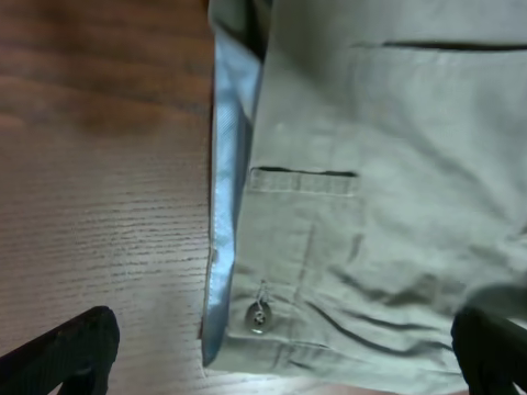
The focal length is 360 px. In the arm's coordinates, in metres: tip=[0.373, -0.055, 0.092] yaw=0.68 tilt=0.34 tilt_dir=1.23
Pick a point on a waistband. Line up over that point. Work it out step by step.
Waistband: pixel (227, 198)
Going straight down, the gripper lands at: (229, 207)
Gap right in the image ~ -0.001 m
Gap up in the image ~ 0.005 m
Image right, in the arm's axes = (cos(yaw), sin(yaw)) = (cos(0.68), sin(0.68)) = (0.778, 0.629)
Image up, in the arm's axes = (-sin(yaw), cos(yaw)) = (-0.629, 0.778)
Move = gap right * image right + gap up * image up = -0.001 * (0.778, 0.629) + 0.005 * (-0.629, 0.778) = (-0.004, 0.003) m
Target = tip + move = (0.373, -0.055) + (-0.004, 0.003) = (0.369, -0.052) m
Distance to move = sqrt((-0.004)**2 + 0.003**2) = 0.005 m
Already lined up (within 0.02 m)? 0.005 < 0.02, so yes
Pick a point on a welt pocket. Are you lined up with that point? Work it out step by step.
Welt pocket: pixel (305, 177)
Going straight down, the gripper lands at: (229, 207)
Gap right in the image ~ 0.043 m
Gap up in the image ~ 0.014 m
Image right, in the arm's axes = (cos(yaw), sin(yaw)) = (cos(0.68), sin(0.68)) = (0.778, 0.629)
Image up, in the arm's axes = (-sin(yaw), cos(yaw)) = (-0.629, 0.778)
Move = gap right * image right + gap up * image up = 0.043 * (0.778, 0.629) + 0.014 * (-0.629, 0.778) = (0.025, 0.038) m
Target = tip + move = (0.373, -0.055) + (0.025, 0.038) = (0.398, -0.017) m
Distance to move = sqrt(0.025**2 + 0.038**2) = 0.045 m
Lined up (within 0.02 m)? 0.045 >= 0.02, so no
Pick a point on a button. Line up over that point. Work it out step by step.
Button: pixel (257, 319)
Going straight down, the gripper lands at: (229, 207)
Gap right in the image ~ 0.014 m
Gap up in the image ~ -0.075 m
Image right, in the arm's axes = (cos(yaw), sin(yaw)) = (cos(0.68), sin(0.68)) = (0.778, 0.629)
Image up, in the arm's axes = (-sin(yaw), cos(yaw)) = (-0.629, 0.778)
Move = gap right * image right + gap up * image up = 0.014 * (0.778, 0.629) + (-0.075) * (-0.629, 0.778) = (0.058, -0.050) m
Target = tip + move = (0.373, -0.055) + (0.058, -0.050) = (0.431, -0.105) m
Distance to move = sqrt(0.058**2 + (-0.050)**2) = 0.077 m
Already lined up (within 0.02 m)? 0.077 >= 0.02, so no
